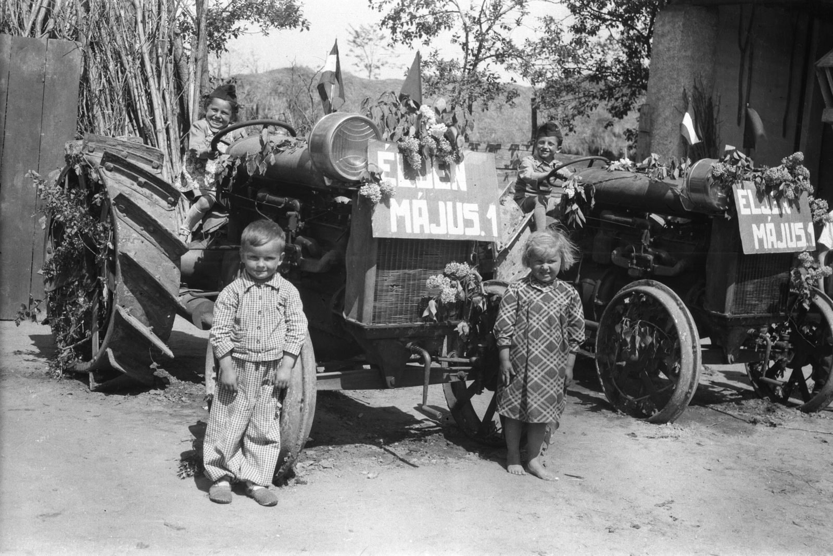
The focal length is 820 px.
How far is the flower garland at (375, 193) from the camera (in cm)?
396.1
